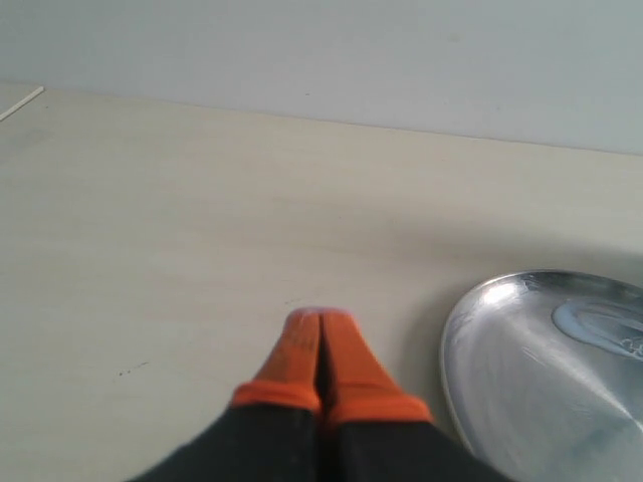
Operator: Of point <499, 434> and point <445, 308>, which has the smaller depth? Tell me briefly.
Robot: Point <499, 434> is closer.
Operator: Find the real distance, not the image one, between point <567, 71> and point <445, 308>. Tell me briefly.
Robot: Close to 39.4 cm.
Operator: Estimate depth: point <181, 270>. Tell me briefly.
Robot: Around 39.6 cm.
Operator: If you stretched a string from point <415, 283> straight to point <328, 333>, how long would it be? Tell me briefly.
Robot: roughly 32.0 cm
Operator: I need the actual distance from point <499, 434> to point <181, 270>, not the on-screen one. Tell me briefly.
Robot: Just about 25.4 cm.
Operator: For this image, determine the depth of point <298, 272>. Tell me briefly.
Robot: Roughly 40.8 cm from the viewpoint.
Operator: From this vantage point, how far off is point <567, 71>? Tell me briefly.
Robot: It's roughly 61.4 cm from the lens.
Operator: Relative to the camera, is point <328, 333> nearer than point <415, 283>? (Y/N)
Robot: Y.
